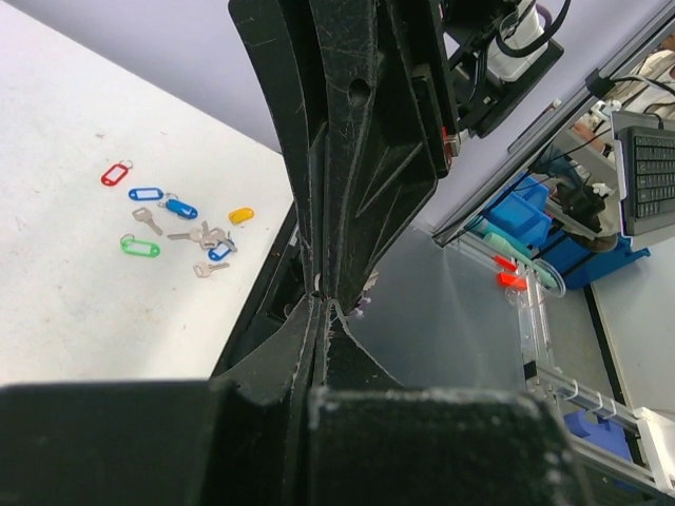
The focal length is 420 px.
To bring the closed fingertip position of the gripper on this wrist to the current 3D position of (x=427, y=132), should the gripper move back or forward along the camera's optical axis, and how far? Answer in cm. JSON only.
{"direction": "forward", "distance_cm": 2.5}

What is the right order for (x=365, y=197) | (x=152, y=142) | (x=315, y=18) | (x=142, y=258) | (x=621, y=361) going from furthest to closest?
(x=621, y=361) → (x=152, y=142) → (x=142, y=258) → (x=365, y=197) → (x=315, y=18)

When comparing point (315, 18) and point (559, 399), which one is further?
point (559, 399)

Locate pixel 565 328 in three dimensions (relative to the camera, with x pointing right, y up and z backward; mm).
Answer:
(1315, -403, -2347)

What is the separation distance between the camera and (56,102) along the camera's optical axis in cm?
64.0

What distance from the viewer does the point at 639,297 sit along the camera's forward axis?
2334 mm

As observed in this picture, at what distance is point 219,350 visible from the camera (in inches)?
21.09

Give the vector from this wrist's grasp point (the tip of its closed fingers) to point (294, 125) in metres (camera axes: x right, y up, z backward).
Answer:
(-0.010, 0.067, -0.007)

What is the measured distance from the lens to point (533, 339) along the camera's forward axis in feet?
2.691

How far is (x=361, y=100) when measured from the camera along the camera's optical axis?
0.143 m

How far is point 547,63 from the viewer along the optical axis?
1.438 ft

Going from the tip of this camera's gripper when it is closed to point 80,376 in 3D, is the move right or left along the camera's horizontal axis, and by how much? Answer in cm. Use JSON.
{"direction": "left", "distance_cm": 27.2}

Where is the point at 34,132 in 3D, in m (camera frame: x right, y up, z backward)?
(-0.436, 0.182, -0.593)

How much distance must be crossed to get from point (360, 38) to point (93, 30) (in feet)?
2.844

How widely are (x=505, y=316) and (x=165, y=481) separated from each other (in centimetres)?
90.5

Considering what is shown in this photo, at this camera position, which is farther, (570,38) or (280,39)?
(570,38)

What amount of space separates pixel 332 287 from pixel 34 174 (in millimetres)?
586

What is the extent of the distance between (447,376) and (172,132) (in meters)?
0.629

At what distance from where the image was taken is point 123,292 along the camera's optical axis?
0.521 meters

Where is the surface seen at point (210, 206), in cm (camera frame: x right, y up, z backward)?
(-20.0, 8.3, -66.4)

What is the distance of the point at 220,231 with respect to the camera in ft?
2.115

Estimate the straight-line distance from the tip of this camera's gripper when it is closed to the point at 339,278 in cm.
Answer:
1.2

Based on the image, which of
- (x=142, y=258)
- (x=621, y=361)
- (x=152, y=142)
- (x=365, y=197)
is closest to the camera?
(x=365, y=197)

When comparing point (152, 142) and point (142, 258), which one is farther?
point (152, 142)

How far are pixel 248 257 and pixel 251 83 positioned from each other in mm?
359

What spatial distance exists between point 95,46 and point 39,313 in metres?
0.592

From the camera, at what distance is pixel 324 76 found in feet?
0.517
